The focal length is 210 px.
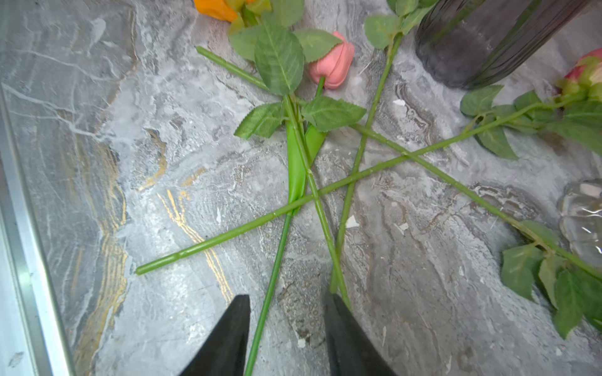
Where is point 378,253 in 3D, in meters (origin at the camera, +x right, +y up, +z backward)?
(0.077, -0.055, -0.181)

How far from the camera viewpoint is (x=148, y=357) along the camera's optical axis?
5.88 inches

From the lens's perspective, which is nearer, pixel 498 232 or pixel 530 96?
pixel 498 232

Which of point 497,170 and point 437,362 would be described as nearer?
point 437,362

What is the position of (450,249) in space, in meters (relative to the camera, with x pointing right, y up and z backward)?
(0.145, -0.054, -0.188)

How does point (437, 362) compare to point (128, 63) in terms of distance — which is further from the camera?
point (128, 63)

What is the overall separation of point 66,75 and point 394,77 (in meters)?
0.322

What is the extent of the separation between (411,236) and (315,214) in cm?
8.8

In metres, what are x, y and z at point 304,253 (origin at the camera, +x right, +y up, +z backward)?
(0.013, -0.053, -0.175)

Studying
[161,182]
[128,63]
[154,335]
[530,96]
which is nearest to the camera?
[154,335]

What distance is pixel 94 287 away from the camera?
156 mm

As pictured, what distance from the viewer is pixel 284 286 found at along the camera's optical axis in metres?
0.168

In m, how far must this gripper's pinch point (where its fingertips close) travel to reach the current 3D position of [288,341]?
0.088

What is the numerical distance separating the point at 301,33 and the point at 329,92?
56mm

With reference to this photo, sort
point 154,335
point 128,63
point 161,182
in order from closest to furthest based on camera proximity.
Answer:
point 154,335 < point 161,182 < point 128,63

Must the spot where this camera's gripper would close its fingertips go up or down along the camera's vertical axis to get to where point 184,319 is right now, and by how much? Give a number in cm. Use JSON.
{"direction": "down", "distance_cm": 4.3}

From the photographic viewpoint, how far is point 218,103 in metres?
0.202

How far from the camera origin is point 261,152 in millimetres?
194

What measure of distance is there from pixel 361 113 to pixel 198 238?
6.52 inches

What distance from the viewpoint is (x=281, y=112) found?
178 millimetres

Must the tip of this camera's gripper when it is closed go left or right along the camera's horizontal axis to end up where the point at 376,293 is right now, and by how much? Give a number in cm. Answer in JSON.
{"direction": "right", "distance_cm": 7.2}

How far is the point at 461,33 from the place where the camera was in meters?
0.197

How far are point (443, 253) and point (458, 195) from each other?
0.181 ft

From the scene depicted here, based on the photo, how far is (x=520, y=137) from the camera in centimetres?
22.4

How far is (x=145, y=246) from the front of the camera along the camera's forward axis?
0.545ft

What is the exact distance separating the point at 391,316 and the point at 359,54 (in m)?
0.241

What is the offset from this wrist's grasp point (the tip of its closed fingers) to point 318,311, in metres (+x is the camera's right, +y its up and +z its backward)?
(0.023, -0.042, -0.071)
